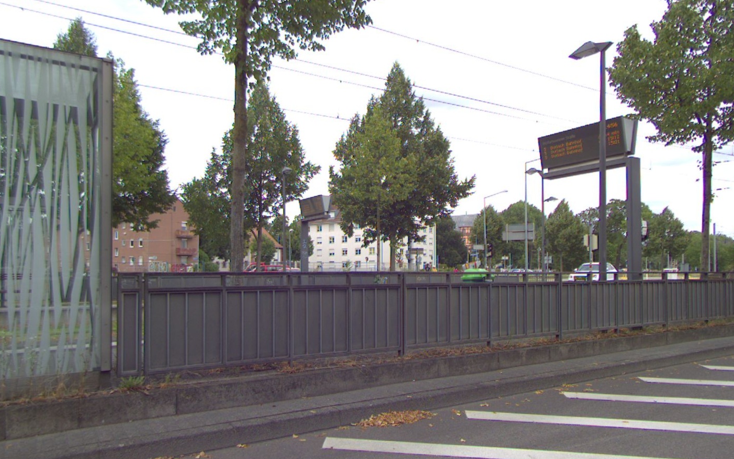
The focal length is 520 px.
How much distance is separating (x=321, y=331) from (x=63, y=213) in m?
2.65

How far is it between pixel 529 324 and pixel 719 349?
12.6ft

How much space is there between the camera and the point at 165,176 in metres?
25.4

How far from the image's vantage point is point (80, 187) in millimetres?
4184

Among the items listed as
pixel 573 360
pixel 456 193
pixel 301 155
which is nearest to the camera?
pixel 573 360

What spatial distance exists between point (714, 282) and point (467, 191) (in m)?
27.6

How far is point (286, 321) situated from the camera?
16.7ft

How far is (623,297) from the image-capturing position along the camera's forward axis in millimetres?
8512

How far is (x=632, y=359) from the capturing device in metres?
7.27

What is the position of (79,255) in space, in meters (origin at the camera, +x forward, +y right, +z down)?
(4.04, -2.34, 0.20)

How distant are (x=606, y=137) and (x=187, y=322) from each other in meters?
7.83

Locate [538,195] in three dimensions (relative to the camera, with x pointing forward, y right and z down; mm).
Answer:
(26897, 8641, -1638)

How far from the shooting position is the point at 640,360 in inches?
293

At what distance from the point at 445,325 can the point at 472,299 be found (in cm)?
57

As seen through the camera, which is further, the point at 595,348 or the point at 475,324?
the point at 595,348

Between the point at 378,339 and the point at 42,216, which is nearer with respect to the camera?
the point at 42,216

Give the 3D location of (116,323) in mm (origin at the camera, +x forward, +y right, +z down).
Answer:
(4194, -2117, 757)

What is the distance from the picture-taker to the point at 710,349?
27.9 ft

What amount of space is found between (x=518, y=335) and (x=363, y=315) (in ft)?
9.46

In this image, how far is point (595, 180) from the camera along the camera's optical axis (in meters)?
8.58

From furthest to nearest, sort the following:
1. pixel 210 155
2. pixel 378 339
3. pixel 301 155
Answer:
pixel 301 155
pixel 210 155
pixel 378 339

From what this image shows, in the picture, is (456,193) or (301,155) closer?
(301,155)

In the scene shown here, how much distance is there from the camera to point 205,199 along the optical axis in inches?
1072
